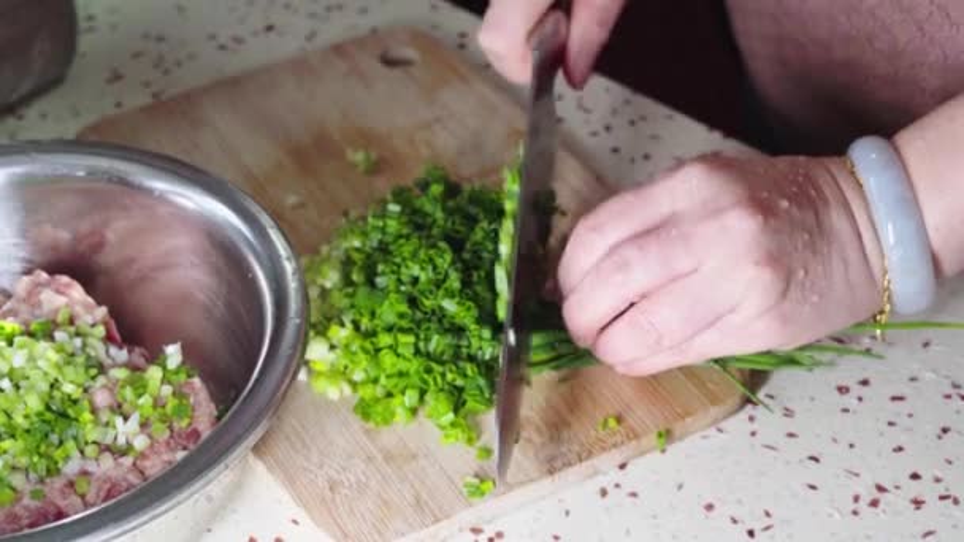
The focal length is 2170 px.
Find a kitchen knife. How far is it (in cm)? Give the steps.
Location: (528, 232)
Opposite edges: (500, 482), (554, 10)
Size in pixels = √((554 − 500)² + (482 − 10)²) = 475 px
Physical size ≈ 19.0 cm
Distance from the camera = focal length × physical size ÷ size in pixels = 2170 × 19.0 ÷ 475 = 86.8 cm
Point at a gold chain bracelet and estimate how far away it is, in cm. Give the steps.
Location: (887, 278)
Opposite edges: (849, 157), (882, 339)
Size in pixels = √((882 − 849)² + (339 − 157)²) = 185 px
Physical size ≈ 7.5 cm
Distance from the camera = focal length × physical size ÷ size in pixels = 2170 × 7.5 ÷ 185 = 88.0 cm
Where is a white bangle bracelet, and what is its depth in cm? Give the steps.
Location: (896, 224)
Opposite edges: (869, 137), (921, 309)
Size in pixels = √((921 − 869)² + (309 − 137)²) = 180 px
Physical size ≈ 7.0 cm
Distance from the camera = focal length × physical size ÷ size in pixels = 2170 × 7.0 ÷ 180 = 84.4 cm
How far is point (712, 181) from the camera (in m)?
0.840
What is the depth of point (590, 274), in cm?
84.9
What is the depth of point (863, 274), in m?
0.846
